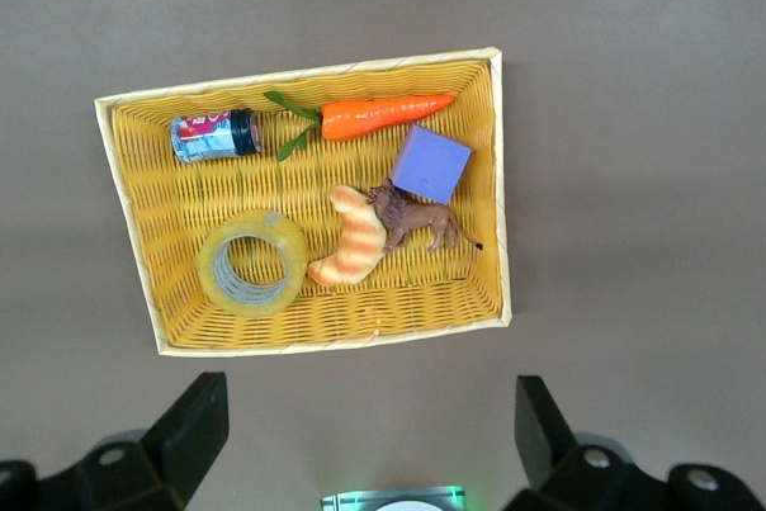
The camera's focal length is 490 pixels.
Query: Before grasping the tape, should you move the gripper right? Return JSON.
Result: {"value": false}
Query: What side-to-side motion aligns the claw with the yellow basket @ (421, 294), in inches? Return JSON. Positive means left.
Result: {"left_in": -1.2}
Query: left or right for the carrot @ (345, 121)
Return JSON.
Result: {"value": "left"}
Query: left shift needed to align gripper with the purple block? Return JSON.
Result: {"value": false}
